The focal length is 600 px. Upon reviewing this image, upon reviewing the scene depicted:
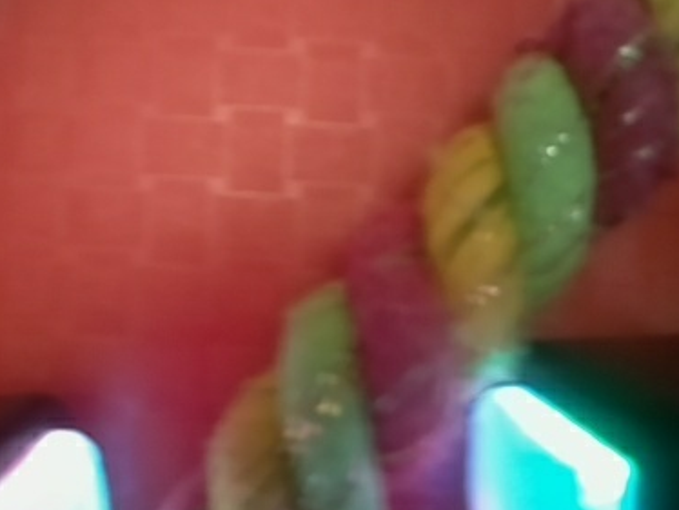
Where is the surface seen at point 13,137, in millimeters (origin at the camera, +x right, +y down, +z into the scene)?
(-43, -15, 74)

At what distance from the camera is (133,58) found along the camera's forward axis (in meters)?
0.076

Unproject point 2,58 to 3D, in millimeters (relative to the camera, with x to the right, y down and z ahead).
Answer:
(-45, -26, 74)

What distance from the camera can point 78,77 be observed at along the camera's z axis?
2.95 inches

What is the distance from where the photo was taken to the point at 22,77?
2.91 inches

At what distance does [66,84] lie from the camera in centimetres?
7.5

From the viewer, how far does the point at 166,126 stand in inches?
3.02

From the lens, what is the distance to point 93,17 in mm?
75

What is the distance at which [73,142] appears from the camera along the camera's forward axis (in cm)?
7.5

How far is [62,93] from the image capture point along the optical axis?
0.075 metres

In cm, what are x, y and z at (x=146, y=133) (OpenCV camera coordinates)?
(-2.5, -1.6, 7.6)

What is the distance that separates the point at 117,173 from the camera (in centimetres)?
7.6
